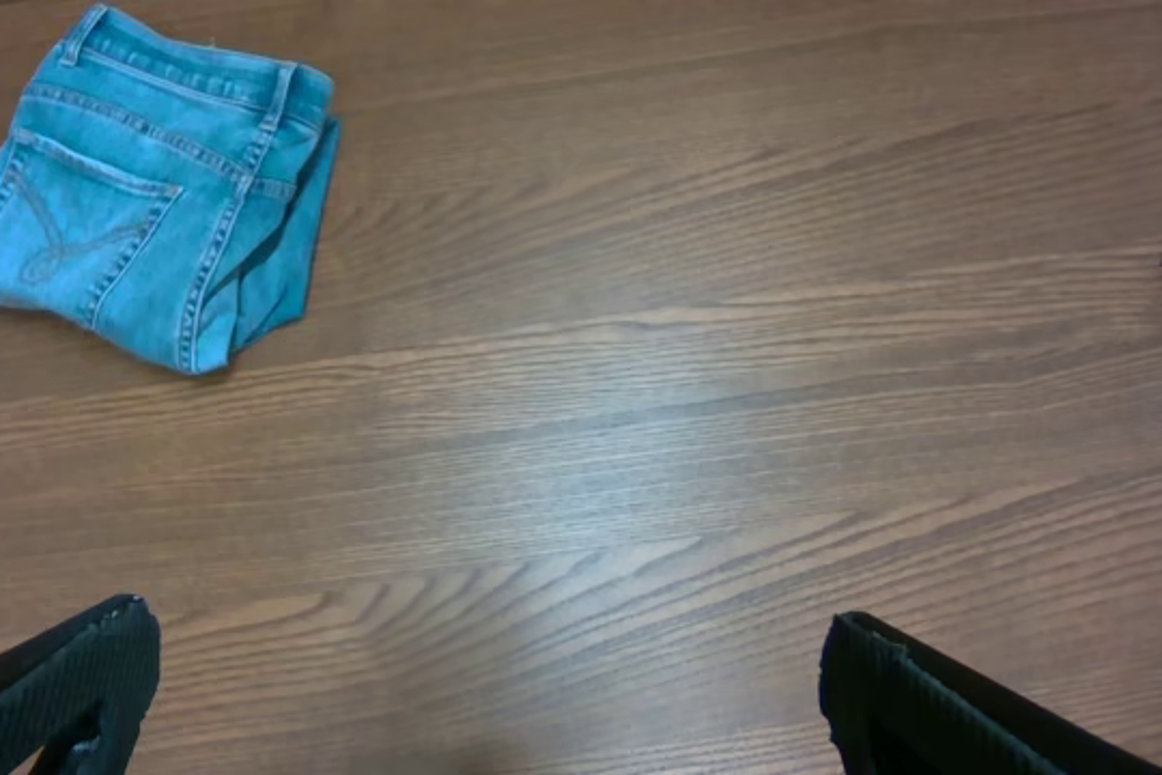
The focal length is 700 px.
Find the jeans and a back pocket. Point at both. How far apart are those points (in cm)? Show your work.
Jeans: pixel (136, 227), depth: about 47.5 cm
Back pocket: pixel (74, 214), depth: about 48.7 cm
Offset across the image: about 5.2 cm
Depth offset = 48.7 - 47.5 = 1.2 cm
Straight-line distance = sqrt(offset across the image^2 + depth offset^2) = sqrt(5.2^2 + 1.2^2) = 5.3 cm
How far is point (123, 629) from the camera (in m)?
0.09
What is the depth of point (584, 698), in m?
0.44
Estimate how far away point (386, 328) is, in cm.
51.1
